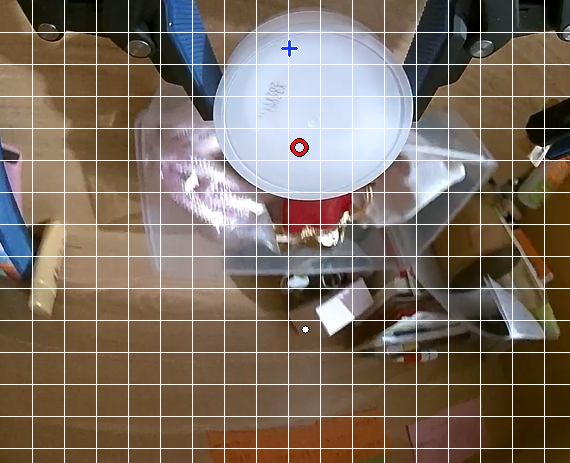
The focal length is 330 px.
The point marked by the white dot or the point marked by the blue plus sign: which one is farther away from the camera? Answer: The point marked by the white dot.
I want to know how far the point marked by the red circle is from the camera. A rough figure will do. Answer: 11 centimetres.
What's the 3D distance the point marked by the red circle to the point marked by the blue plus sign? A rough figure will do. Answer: 3 centimetres.
